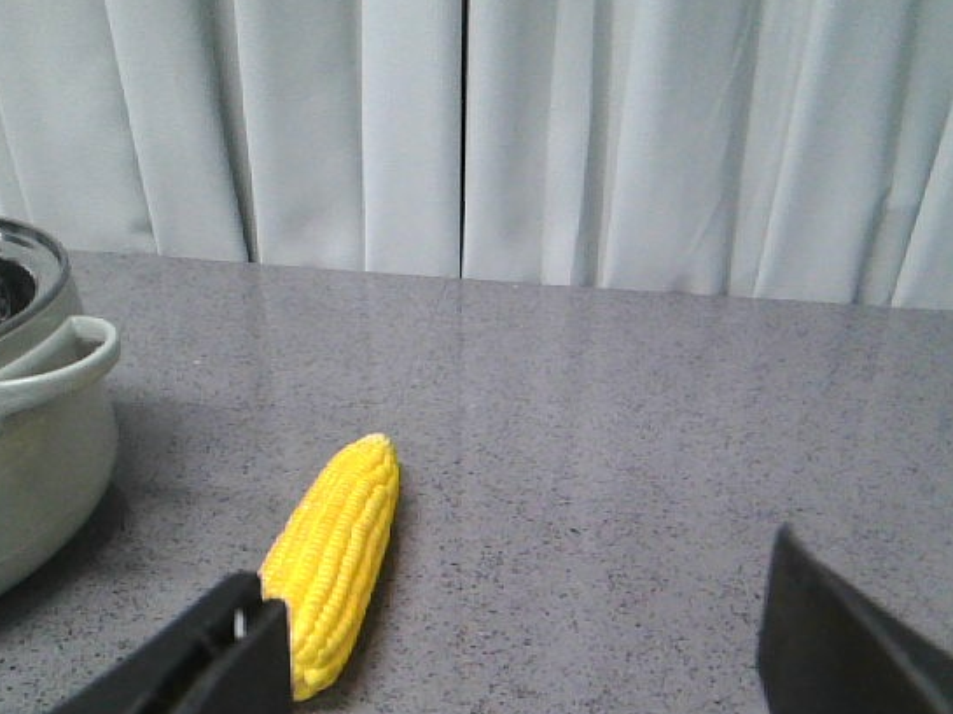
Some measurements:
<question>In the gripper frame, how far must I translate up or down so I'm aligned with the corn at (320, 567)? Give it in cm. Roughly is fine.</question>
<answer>13 centimeters down.</answer>
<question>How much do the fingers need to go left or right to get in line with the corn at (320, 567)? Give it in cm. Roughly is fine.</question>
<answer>8 centimeters to the left.</answer>
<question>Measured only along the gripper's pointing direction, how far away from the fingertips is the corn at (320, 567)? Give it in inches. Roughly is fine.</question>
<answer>~9 inches.</answer>
